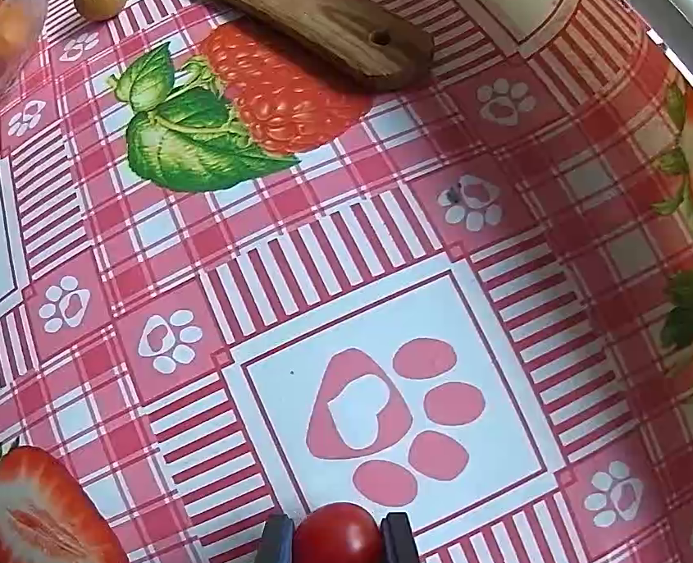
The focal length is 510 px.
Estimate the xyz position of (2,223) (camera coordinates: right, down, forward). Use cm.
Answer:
(-12.9, -3.0, 16.1)

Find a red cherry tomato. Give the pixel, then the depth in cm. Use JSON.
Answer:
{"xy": [339, 547], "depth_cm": 10.2}

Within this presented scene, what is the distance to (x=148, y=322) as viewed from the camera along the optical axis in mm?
144

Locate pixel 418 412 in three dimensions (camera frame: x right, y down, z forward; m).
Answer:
(0.020, 0.035, 0.132)

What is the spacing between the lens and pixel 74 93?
17.8 cm

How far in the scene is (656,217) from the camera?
0.131 meters

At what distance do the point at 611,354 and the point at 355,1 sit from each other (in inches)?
5.90

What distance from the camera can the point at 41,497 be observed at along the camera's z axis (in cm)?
12.7

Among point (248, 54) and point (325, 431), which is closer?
point (325, 431)

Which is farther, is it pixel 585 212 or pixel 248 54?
pixel 248 54

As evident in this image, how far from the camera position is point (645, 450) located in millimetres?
123

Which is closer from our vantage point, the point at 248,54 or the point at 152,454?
the point at 152,454

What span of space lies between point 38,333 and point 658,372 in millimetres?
194

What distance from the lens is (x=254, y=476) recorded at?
0.422 feet

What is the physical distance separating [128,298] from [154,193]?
0.037 metres

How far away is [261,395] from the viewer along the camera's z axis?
0.136 m

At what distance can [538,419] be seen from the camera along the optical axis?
12.9cm

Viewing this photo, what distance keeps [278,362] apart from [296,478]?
32 millimetres
